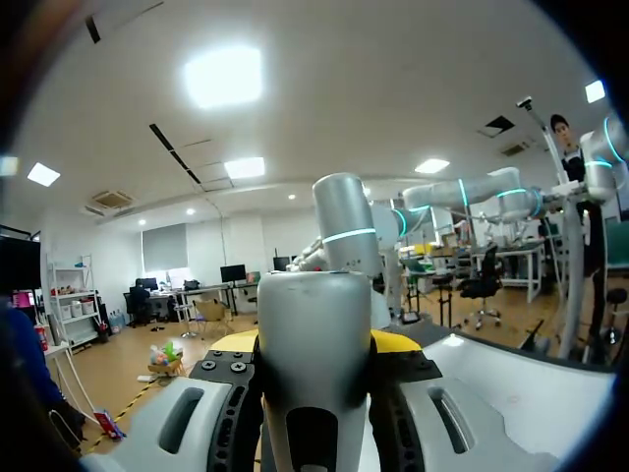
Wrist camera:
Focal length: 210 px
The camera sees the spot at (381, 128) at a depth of two hundred forty centimetres.
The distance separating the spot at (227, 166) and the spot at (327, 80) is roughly one hundred ninety-three centimetres.
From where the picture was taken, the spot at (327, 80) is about one hundred forty-eight centimetres away.
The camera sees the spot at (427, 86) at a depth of one hundred forty-nine centimetres.
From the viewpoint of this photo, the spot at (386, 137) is two hundred sixty-five centimetres away.
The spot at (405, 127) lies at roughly two hundred thirty-seven centimetres from the camera.
